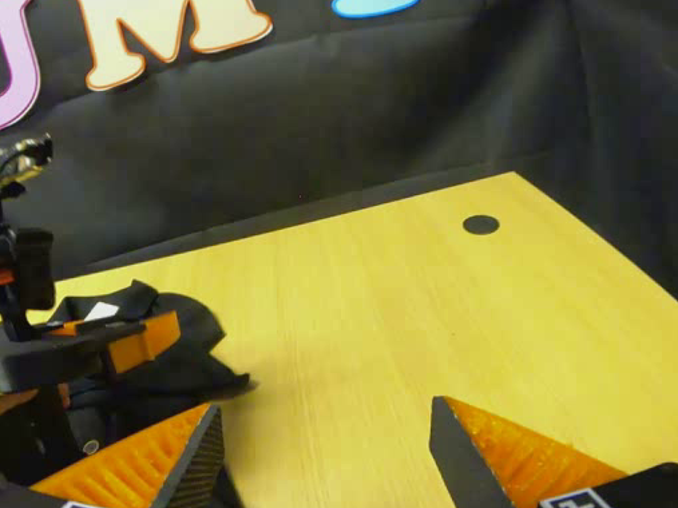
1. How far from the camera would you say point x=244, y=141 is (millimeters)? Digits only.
763
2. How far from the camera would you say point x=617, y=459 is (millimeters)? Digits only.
269
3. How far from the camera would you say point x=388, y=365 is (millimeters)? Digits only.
417
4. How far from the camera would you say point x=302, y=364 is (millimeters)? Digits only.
437
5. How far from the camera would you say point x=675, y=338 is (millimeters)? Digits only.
354
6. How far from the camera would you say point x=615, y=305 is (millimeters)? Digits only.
418
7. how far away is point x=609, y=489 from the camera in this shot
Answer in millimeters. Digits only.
71
